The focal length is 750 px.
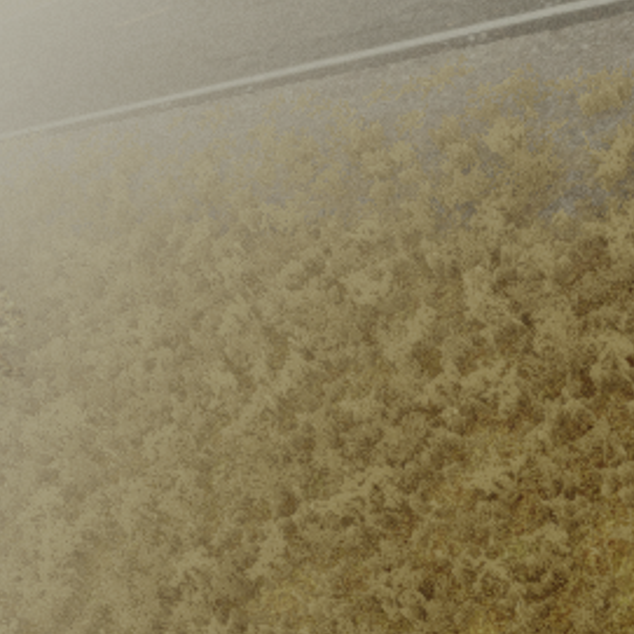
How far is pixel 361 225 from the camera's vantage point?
10.3 meters

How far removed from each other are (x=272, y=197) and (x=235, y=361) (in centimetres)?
351

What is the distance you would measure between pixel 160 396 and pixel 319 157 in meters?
4.64

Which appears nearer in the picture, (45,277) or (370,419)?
(370,419)

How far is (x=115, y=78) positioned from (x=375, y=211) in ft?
37.2

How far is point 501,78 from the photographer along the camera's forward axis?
11359mm

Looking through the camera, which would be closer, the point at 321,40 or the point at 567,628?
the point at 567,628

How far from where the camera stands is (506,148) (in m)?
9.67

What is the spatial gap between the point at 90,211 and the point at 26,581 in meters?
8.16

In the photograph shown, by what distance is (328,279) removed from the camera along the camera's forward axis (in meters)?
10.7

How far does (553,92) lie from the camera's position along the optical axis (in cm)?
1059

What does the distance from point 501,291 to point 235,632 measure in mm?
4890

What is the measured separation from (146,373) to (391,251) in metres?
4.09

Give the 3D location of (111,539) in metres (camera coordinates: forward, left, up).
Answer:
(9.59, 2.76, -2.98)

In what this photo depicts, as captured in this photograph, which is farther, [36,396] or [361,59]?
[361,59]

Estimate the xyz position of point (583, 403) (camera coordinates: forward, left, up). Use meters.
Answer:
(7.47, -2.60, -0.88)

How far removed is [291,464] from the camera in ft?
27.7

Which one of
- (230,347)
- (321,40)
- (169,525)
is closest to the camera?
(169,525)

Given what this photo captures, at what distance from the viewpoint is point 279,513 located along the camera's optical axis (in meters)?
8.43

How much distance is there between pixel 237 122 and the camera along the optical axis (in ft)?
48.4

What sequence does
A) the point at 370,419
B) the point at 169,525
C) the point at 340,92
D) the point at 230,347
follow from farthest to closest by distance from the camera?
1. the point at 340,92
2. the point at 230,347
3. the point at 169,525
4. the point at 370,419

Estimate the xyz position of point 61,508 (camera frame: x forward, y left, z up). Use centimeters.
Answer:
(1023, 364, -274)

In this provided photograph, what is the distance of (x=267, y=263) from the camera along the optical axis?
10864 millimetres
